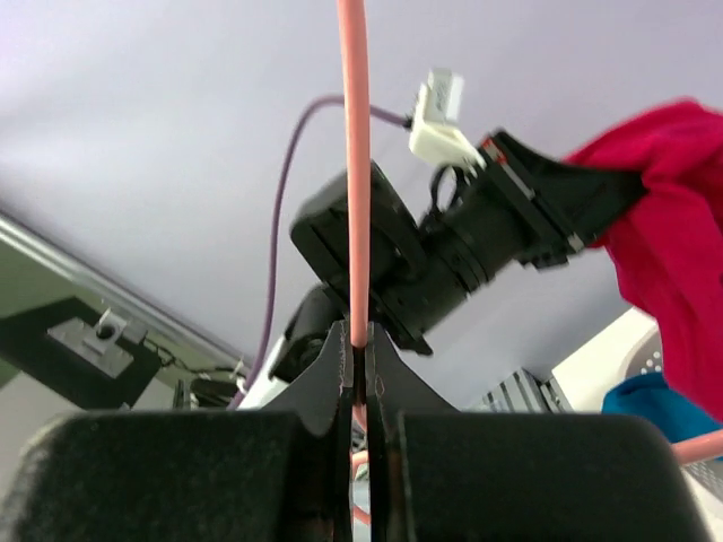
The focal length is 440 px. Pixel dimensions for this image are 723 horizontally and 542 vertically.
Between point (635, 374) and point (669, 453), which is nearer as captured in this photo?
point (669, 453)

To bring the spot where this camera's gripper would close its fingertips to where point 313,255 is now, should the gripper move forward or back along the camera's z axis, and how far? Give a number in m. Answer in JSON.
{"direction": "forward", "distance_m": 0.137}

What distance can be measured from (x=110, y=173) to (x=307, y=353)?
46.7 centimetres

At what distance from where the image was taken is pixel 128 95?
21.82 inches

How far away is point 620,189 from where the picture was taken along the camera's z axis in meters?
0.301

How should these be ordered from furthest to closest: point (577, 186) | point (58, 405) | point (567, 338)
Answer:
point (58, 405), point (567, 338), point (577, 186)

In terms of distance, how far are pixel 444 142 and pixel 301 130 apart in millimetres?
315

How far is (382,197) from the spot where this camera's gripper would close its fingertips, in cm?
13.3

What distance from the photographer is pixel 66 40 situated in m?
0.526

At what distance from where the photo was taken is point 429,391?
0.293 feet

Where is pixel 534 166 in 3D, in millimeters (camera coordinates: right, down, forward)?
(112, -73, 293)

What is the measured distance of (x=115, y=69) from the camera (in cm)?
54.1

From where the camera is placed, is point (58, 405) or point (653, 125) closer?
point (653, 125)

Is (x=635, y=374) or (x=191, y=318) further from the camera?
(x=191, y=318)

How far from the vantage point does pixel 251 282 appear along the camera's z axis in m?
0.679

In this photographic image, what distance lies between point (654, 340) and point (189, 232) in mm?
614

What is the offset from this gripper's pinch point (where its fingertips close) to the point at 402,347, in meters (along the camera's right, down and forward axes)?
(0.027, 0.030, 0.158)

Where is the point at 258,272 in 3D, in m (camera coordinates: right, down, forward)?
(-0.163, -0.005, 0.671)

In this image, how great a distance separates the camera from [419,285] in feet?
0.948

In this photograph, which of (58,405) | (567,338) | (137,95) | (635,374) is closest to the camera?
(635,374)

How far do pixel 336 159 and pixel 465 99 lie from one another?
0.600 feet

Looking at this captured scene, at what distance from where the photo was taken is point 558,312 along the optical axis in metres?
0.703

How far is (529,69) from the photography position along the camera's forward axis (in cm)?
54.0

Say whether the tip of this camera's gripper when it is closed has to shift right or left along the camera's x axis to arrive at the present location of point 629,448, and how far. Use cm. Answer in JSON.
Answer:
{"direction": "right", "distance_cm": 2.1}

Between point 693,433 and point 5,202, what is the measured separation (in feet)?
2.893

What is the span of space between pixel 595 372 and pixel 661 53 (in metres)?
0.420

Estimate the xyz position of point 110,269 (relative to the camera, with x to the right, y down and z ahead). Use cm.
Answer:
(-38.9, -1.0, 66.7)
